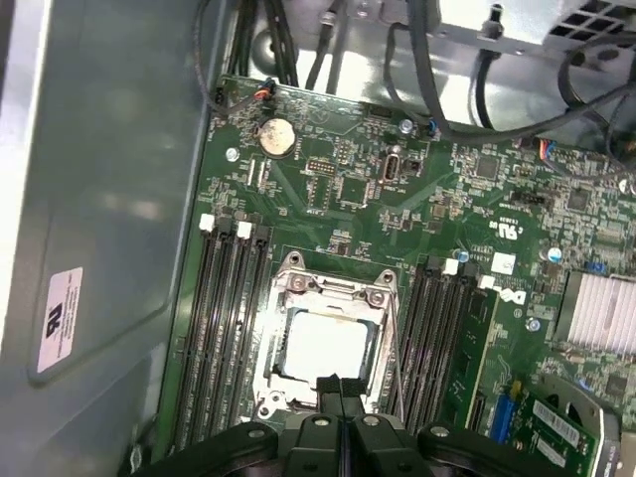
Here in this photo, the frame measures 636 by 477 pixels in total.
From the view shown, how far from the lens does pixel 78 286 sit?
129mm

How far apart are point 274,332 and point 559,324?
0.172m

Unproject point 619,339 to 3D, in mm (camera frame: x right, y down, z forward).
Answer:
(180, 57, 232)

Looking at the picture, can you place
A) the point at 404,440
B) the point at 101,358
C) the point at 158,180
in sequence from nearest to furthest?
the point at 404,440 < the point at 101,358 < the point at 158,180

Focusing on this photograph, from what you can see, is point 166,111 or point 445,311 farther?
point 445,311

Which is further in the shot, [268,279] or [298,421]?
[268,279]

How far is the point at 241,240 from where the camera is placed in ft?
0.725

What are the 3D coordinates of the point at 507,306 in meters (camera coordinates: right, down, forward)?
(0.116, 0.039, 0.239)

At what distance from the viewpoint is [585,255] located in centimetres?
23.7

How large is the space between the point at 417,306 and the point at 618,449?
0.110 metres

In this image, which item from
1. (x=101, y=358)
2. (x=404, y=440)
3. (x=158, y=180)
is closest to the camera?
(x=404, y=440)

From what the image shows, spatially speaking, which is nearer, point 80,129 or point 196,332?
point 80,129

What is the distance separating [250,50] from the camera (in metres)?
0.240

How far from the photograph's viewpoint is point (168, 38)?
15.8cm

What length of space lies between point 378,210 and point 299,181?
4.9cm

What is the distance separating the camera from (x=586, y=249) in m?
0.237

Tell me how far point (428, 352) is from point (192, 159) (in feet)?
0.586

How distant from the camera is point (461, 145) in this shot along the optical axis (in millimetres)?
231

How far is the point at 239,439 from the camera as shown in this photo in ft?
0.330

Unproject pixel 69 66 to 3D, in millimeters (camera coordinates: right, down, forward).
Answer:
(-66, -47, 103)

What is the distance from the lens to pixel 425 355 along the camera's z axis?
0.775 feet

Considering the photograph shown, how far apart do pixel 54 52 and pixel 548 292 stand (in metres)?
0.260

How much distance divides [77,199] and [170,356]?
0.469ft
